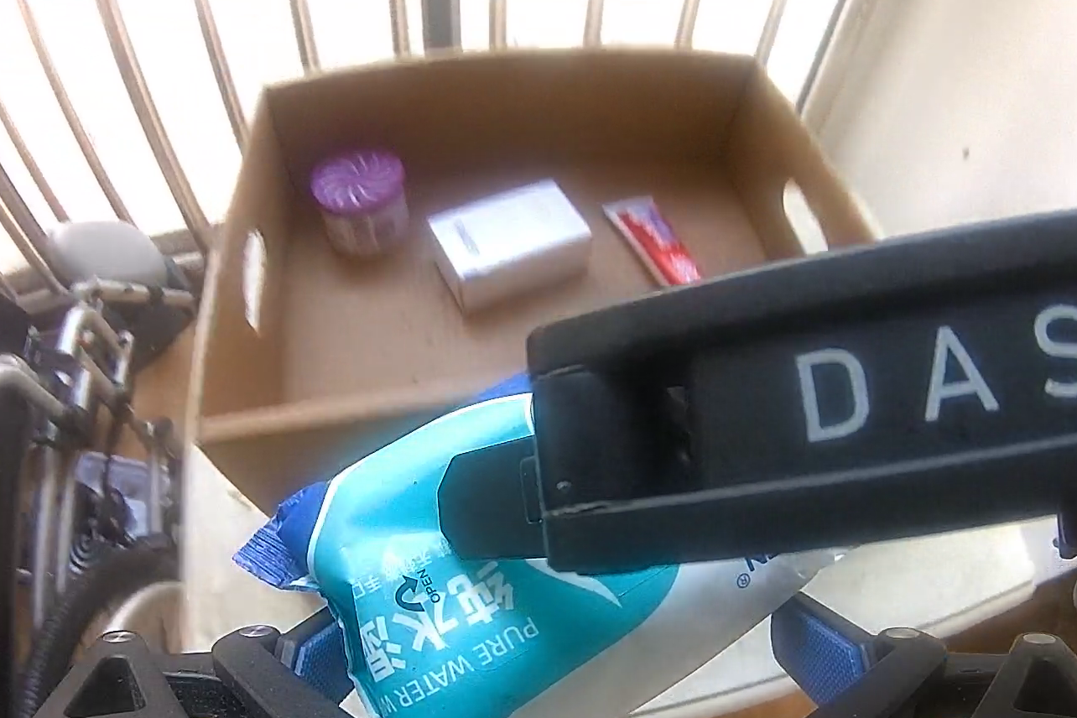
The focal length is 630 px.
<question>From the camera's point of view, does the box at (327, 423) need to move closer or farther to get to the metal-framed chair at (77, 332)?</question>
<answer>farther</answer>
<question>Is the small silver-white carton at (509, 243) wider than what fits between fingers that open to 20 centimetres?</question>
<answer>no</answer>
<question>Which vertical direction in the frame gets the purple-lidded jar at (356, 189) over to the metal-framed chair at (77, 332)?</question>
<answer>down</answer>
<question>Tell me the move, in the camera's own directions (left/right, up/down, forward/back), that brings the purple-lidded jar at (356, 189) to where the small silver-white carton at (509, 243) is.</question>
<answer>10.6 centimetres right, 4.4 centimetres down, 0.4 centimetres forward</answer>
